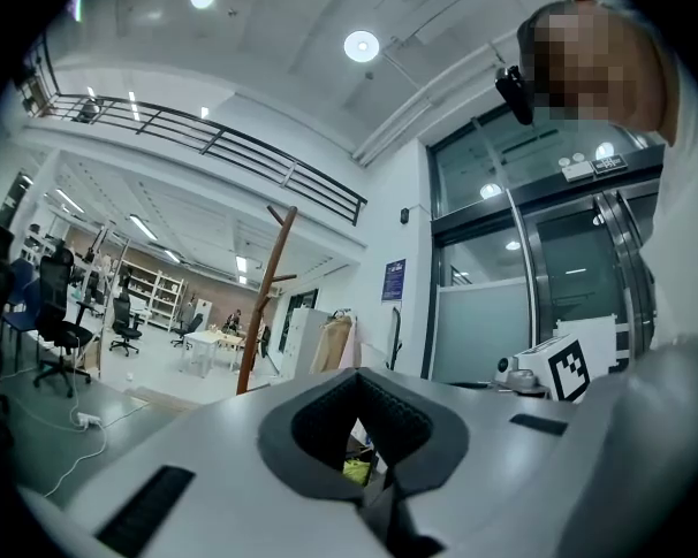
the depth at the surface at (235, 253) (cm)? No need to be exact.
349 cm
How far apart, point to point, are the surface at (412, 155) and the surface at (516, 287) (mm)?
2457 mm
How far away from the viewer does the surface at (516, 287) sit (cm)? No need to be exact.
114 cm
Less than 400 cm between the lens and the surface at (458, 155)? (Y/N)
Y
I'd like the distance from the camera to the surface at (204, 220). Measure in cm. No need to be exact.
265 cm
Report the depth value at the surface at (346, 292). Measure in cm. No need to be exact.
277 cm
